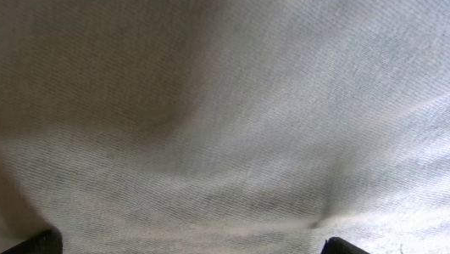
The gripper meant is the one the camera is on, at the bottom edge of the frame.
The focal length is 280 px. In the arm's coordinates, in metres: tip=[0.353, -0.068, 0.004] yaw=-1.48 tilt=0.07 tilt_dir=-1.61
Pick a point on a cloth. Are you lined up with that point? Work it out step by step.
Cloth: pixel (213, 131)
Spot straight below the gripper: (189, 232)
Offset right in the image: about 0.007 m
Offset up in the image: about 0.041 m
Image right, in the arm's axes = (cos(yaw), sin(yaw)) = (cos(-1.48), sin(-1.48)) = (0.091, -0.996)
Image up, in the arm's axes = (-sin(yaw), cos(yaw)) = (0.996, 0.091)
Move = offset right * image right + offset up * image up = 0.007 * (0.091, -0.996) + 0.041 * (0.996, 0.091) = (0.041, -0.003) m
Target = tip + move = (0.353, -0.068) + (0.041, -0.003) = (0.394, -0.071) m
Length of the move = sqrt(0.041^2 + (-0.003)^2) = 0.041 m
Lined up (within 0.02 m)? 0.041 >= 0.02, so no
